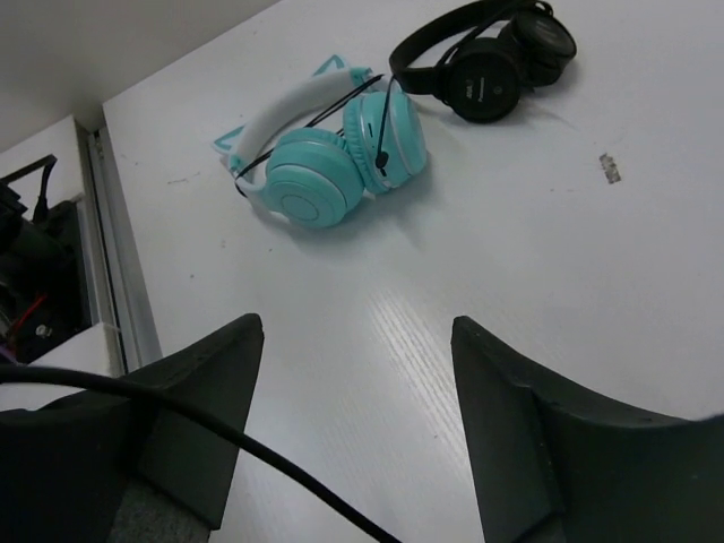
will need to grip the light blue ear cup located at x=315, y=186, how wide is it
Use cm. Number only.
7.7
